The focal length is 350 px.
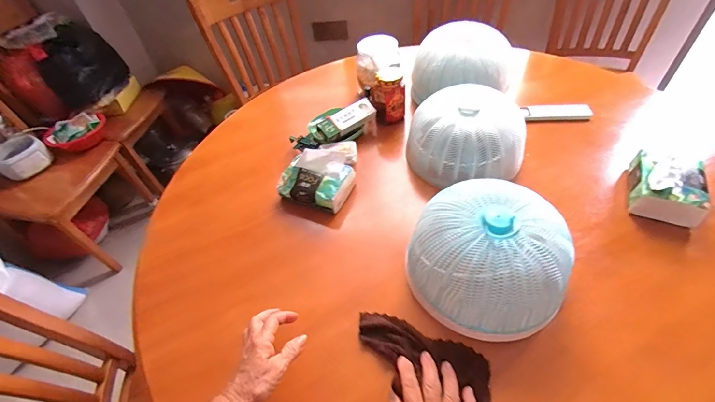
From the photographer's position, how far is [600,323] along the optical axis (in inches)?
19.99

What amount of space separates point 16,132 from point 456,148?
1.628 metres

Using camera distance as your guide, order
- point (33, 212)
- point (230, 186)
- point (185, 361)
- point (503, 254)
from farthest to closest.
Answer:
point (33, 212)
point (230, 186)
point (185, 361)
point (503, 254)

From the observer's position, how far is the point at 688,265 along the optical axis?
0.549m

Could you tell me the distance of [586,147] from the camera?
29.45 inches

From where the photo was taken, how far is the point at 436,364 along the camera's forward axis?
47.7 centimetres

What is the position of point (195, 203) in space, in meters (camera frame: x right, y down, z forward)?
(-0.354, 0.006, 0.762)

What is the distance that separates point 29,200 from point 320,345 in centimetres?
144.5

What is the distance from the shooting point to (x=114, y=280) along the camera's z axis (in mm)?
1445

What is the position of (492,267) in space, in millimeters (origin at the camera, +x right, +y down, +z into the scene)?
(176, 87, 455)

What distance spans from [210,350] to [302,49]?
5.033 ft

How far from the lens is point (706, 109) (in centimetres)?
154.5

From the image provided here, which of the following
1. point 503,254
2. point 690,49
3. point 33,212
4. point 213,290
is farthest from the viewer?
point 690,49

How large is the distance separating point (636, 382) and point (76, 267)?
202.6cm

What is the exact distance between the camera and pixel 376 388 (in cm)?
47.0

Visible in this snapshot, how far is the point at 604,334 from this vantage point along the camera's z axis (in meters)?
0.497

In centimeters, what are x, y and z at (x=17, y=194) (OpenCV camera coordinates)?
(-131.4, -2.3, 134.3)

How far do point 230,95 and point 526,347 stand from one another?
1.951m

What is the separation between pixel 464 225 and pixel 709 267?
16.03 inches

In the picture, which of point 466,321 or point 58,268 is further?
point 58,268

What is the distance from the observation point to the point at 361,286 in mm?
573

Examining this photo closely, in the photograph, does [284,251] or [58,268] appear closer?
[284,251]

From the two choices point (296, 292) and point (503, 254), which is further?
point (296, 292)
